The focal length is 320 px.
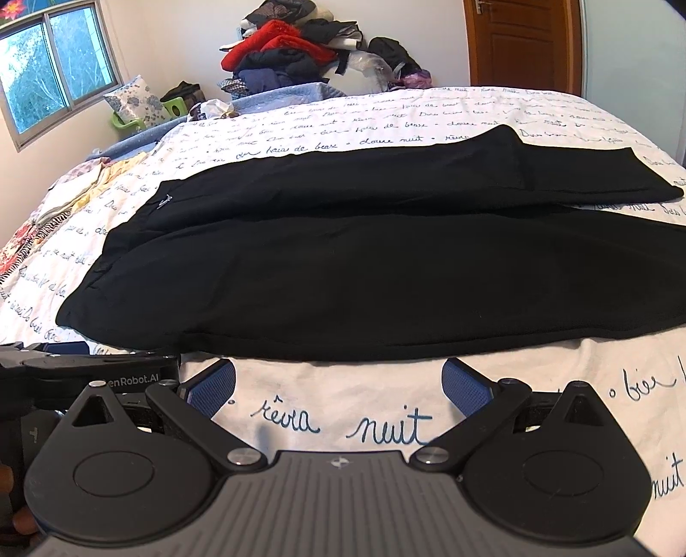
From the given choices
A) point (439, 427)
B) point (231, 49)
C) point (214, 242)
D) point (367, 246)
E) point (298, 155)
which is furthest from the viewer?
point (231, 49)

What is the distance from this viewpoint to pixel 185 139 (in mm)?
698

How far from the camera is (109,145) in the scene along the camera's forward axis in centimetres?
174.7

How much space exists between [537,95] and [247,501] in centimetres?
78.4

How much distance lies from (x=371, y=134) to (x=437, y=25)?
212.9cm

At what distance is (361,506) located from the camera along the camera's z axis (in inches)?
1.71

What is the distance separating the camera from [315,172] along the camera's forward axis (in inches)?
11.93

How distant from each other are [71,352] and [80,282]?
0.619 ft

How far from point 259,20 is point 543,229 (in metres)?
2.127

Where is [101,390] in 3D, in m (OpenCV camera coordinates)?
(-0.070, 0.030, 0.071)

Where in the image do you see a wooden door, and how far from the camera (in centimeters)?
[518, 43], 152.0 centimeters

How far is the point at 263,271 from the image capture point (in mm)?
252

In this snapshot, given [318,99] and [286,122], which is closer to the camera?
[286,122]

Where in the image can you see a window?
(51,73)

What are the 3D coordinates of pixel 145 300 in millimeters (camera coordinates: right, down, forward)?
(-183, 11, 259)

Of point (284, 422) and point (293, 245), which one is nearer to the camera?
point (284, 422)

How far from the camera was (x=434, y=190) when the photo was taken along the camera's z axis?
256 mm

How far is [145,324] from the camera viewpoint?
0.235m

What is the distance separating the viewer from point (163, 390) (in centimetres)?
7.8
